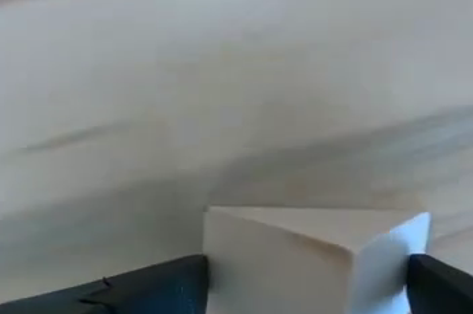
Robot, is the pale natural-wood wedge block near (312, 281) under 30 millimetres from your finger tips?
Yep
